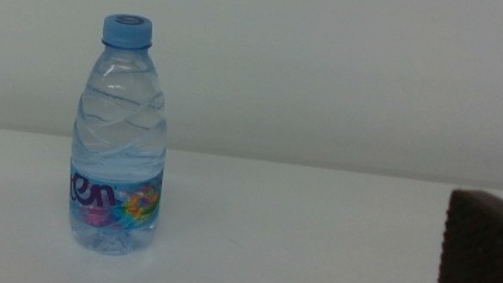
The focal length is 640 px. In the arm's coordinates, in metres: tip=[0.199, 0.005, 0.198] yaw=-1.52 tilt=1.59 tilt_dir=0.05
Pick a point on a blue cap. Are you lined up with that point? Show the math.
Blue cap: pixel (126, 28)
Where the gripper would land, going straight down: below the image
Offset right in the image ~ -0.031 m
Offset up in the image ~ 0.284 m
Image right, in the arm's axes = (cos(yaw), sin(yaw)) = (cos(-1.52), sin(-1.52)) = (0.051, -0.999)
Image up, in the arm's axes = (-sin(yaw), cos(yaw)) = (0.999, 0.051)
Move = offset right * image right + offset up * image up = -0.031 * (0.051, -0.999) + 0.284 * (0.999, 0.051) = (0.282, 0.045) m
New position = tip + move = (0.199, 0.005) + (0.282, 0.045) = (0.481, 0.050) m
Length of the move = sqrt(0.282**2 + 0.045**2) = 0.286 m
Lined up (within 0.02 m)? 0.286 >= 0.02, so no
